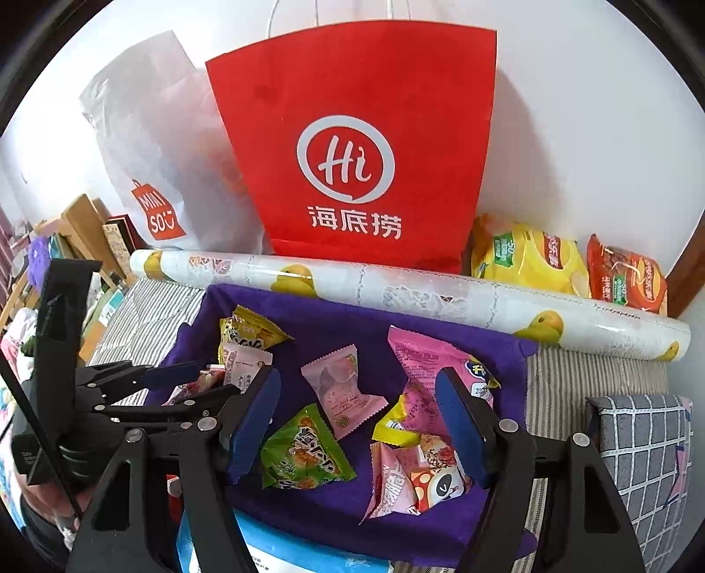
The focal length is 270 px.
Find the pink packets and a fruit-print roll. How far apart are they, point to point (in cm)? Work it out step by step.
Pink packets: pixel (422, 366), depth ≈ 19.4 cm
Fruit-print roll: pixel (396, 287), depth ≈ 23.6 cm
Offset in the image plane ≈ 6.2 cm
Depth offset = 23.6 − 19.4 = 4.2 cm
Straight-line distance = √(offset in the image plane² + depth offset²) = √(6.2² + 4.2²) = 7.5 cm
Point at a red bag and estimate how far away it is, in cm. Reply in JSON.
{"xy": [352, 145], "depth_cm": 18.5}
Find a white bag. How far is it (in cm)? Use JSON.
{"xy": [162, 176], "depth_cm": 21.1}
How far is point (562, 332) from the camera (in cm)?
20.4
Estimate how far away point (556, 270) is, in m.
0.254
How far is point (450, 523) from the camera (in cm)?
14.6
